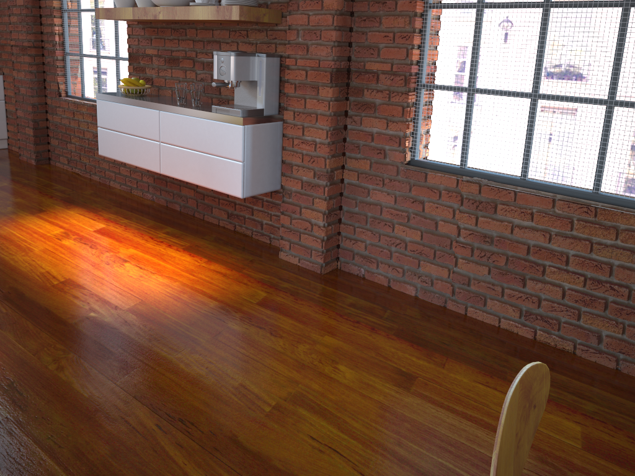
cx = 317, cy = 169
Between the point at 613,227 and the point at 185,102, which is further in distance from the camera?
the point at 185,102

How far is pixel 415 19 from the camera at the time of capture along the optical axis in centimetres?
269

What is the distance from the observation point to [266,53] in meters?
3.34

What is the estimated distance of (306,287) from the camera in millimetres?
2957

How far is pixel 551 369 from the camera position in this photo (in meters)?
2.30

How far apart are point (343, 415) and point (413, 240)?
1.14 metres

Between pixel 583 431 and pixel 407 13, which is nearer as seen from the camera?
pixel 583 431

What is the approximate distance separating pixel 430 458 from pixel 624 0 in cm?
187

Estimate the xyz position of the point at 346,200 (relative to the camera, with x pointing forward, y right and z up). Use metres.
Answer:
(3.12, 0.17, -0.18)

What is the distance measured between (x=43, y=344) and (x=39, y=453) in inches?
26.7

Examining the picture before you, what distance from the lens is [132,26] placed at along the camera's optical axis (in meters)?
4.28

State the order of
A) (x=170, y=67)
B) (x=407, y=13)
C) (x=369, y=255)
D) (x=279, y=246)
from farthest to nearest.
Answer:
(x=170, y=67) → (x=279, y=246) → (x=369, y=255) → (x=407, y=13)

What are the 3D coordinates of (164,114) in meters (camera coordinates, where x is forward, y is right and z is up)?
(3.57, -1.00, 0.36)

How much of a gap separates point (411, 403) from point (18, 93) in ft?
16.7

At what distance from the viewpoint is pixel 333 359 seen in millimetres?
2288

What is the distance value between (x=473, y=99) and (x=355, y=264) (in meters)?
1.17

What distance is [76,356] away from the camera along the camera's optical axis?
2.23m

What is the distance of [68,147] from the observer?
17.2 feet

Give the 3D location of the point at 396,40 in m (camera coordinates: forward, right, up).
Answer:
(2.77, 0.40, 0.65)

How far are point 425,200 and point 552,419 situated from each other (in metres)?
1.15

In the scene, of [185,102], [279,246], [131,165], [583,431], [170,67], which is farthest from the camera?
[131,165]

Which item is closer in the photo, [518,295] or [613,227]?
[613,227]

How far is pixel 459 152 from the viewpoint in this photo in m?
6.87
